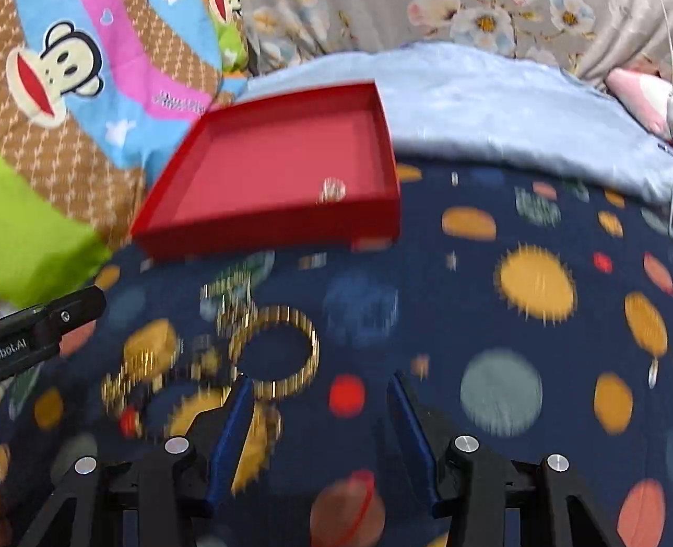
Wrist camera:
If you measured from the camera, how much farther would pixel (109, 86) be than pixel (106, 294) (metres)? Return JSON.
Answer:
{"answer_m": 0.137}
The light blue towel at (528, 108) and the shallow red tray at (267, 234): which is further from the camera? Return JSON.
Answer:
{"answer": "light blue towel"}
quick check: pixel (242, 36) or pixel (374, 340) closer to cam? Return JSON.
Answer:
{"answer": "pixel (374, 340)"}
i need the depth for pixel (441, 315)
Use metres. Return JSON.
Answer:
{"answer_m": 0.198}
